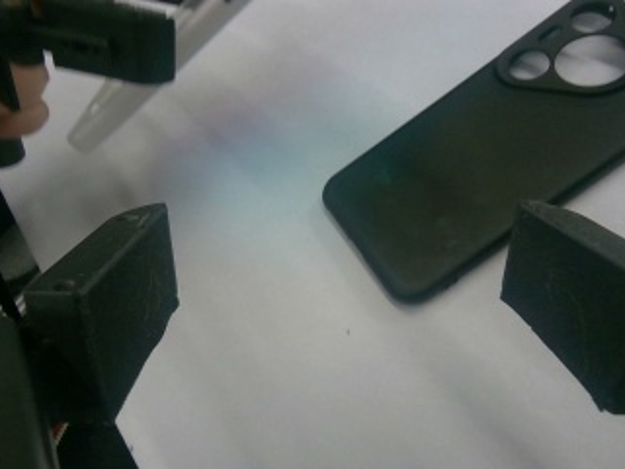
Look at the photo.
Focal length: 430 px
<question>From the camera's viewpoint, is point <79, 180> closer in than point <4, 129>? Return a boolean.</question>
<answer>false</answer>
<question>What distance is the black phone case at <500, 147> from the camera at? Use a full sentence.</question>
<answer>Along the camera's viewing axis, the black phone case at <500, 147> is 7.3 inches out.</answer>
<question>How far is point <280, 413> from where the picture was taken? Use a full sentence.</question>
<answer>The distance from the camera to point <280, 413> is 7.2 inches.</answer>
